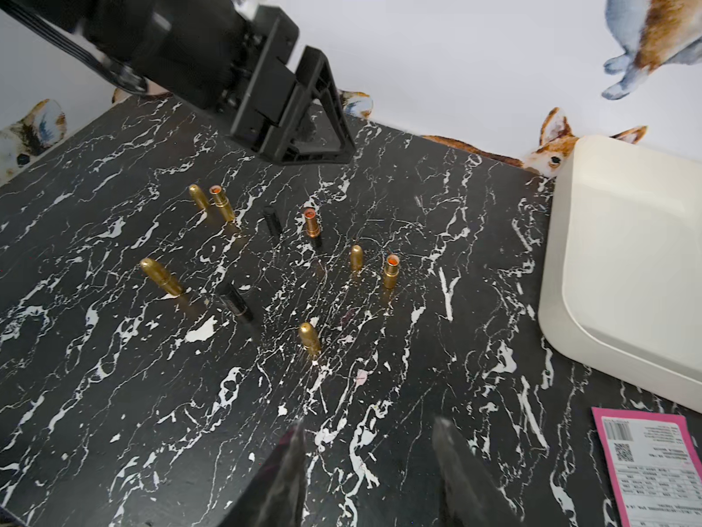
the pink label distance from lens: 33 cm.
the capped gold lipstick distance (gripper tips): 25 cm.
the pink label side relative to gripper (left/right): Right.
